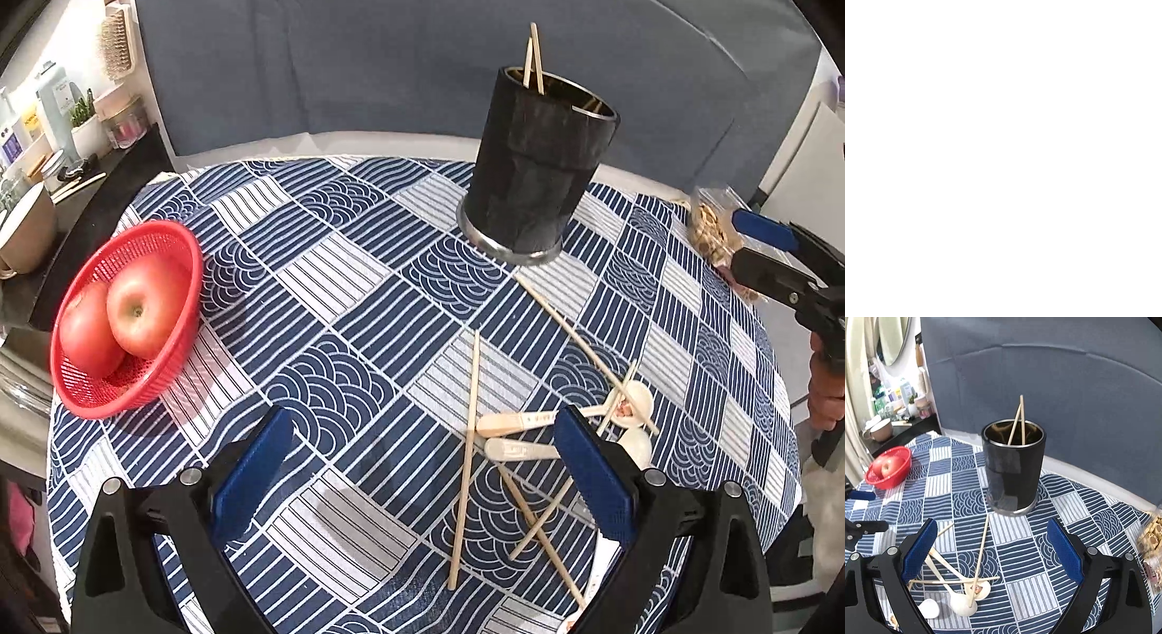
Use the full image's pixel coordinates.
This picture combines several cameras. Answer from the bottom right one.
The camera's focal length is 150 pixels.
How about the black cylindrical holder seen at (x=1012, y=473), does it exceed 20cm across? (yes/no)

No.

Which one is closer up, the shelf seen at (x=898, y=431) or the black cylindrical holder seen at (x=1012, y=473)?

The black cylindrical holder.

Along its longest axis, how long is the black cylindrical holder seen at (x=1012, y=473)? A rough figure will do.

16cm.

